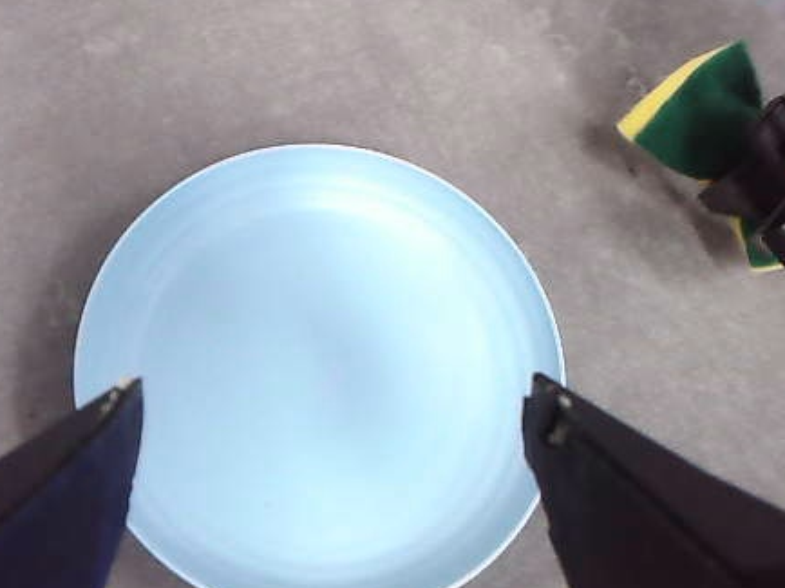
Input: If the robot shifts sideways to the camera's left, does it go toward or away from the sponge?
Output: away from
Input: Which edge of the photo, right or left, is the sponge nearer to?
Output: right
